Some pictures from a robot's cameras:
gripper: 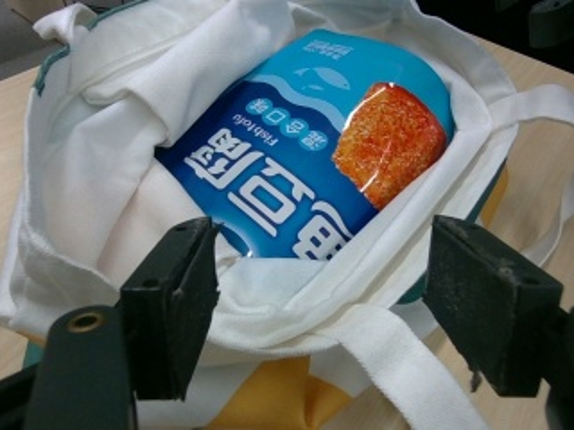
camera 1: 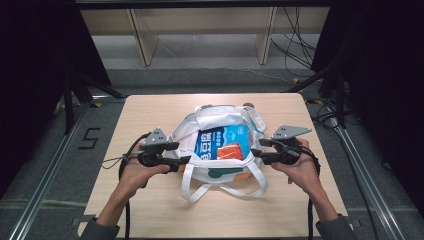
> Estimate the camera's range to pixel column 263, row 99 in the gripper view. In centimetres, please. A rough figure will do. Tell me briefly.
Close to 26 cm.
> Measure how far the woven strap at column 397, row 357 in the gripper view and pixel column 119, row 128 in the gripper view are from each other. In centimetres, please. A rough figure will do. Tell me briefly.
About 18 cm.
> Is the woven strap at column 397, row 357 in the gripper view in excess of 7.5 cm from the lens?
Yes
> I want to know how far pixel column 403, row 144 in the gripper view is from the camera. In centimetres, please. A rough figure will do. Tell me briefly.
Close to 24 cm.
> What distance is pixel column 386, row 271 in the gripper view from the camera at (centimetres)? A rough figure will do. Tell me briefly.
17 cm, roughly.
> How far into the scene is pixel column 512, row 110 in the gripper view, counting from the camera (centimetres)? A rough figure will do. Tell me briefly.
Maybe 23 cm.
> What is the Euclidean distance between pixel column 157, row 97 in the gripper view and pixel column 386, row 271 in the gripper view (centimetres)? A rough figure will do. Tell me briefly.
That's roughly 15 cm.
